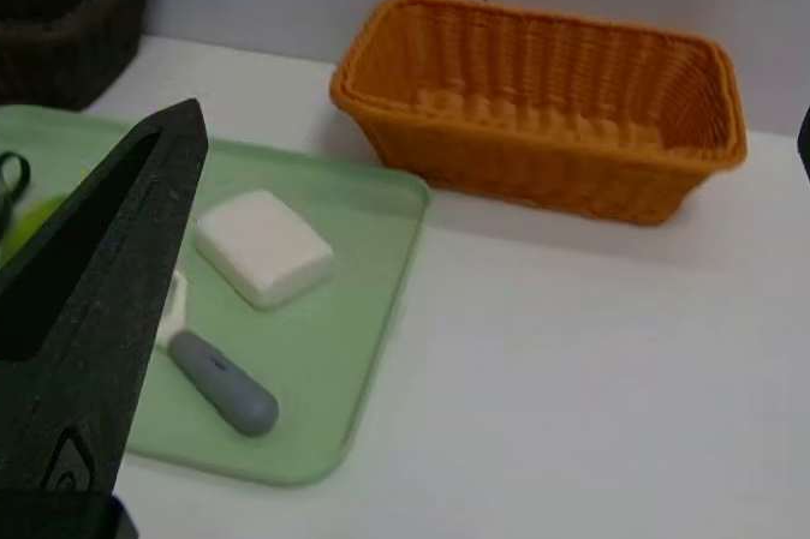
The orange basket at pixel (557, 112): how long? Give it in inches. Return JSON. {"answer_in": 11.3}
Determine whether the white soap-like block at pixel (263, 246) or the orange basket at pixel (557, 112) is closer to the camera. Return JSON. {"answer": "white soap-like block"}
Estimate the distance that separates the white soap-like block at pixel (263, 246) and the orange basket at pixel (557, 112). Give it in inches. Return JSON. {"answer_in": 11.8}
